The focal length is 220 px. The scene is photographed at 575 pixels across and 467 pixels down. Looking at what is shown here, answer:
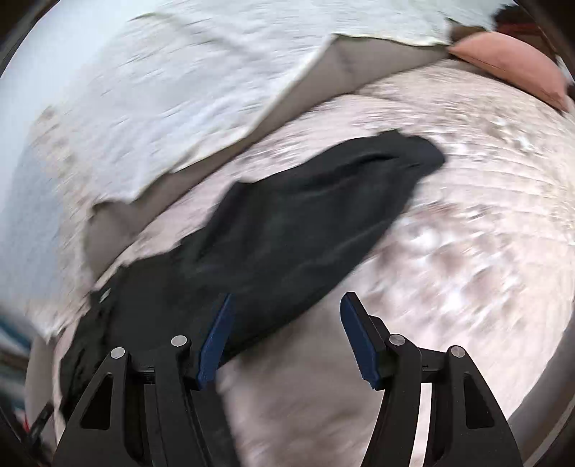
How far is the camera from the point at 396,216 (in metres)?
0.187

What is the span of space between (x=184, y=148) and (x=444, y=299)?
18.04 inches

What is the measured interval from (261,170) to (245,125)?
0.403 feet

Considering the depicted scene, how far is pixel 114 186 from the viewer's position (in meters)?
0.383

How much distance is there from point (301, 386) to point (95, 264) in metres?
0.617

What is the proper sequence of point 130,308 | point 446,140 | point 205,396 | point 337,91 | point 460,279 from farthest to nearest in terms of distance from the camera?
point 337,91 > point 130,308 > point 446,140 > point 205,396 > point 460,279

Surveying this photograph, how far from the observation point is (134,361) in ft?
0.203

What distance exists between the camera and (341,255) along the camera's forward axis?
0.182 metres

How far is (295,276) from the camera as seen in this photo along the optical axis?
0.608 feet

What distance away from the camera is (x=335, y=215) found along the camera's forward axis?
0.212 m

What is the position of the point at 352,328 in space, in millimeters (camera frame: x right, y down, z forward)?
(31, 40, 93)

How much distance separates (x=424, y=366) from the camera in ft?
0.201

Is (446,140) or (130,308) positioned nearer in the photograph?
(446,140)

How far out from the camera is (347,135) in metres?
0.309

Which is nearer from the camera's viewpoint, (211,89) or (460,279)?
(460,279)

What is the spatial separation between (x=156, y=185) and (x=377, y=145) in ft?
1.387

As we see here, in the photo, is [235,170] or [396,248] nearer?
[396,248]

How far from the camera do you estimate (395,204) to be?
187 mm

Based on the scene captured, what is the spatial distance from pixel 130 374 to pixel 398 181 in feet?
0.812

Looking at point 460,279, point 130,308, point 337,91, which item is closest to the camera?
point 460,279

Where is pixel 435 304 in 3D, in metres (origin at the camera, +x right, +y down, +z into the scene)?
(0.110, 0.046, 0.131)

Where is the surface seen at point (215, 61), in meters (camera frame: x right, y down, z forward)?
(-0.139, -0.361, 0.316)

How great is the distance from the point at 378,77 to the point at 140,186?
624 mm
